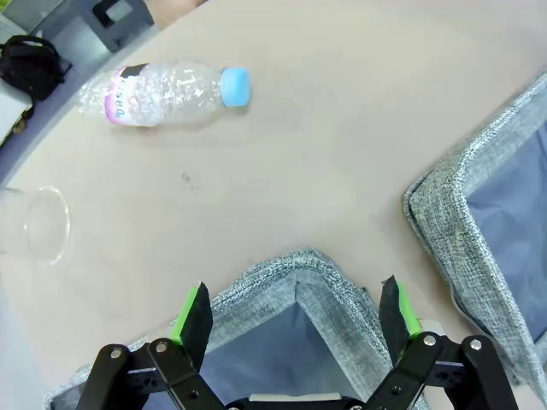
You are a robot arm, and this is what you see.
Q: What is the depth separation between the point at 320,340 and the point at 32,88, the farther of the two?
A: It's 106.6 cm farther away.
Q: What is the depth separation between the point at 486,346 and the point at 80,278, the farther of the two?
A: It's 18.8 cm farther away.
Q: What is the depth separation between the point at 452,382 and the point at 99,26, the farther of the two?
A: It's 112.1 cm farther away.
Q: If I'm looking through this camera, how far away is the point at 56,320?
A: It's roughly 27.3 cm from the lens.
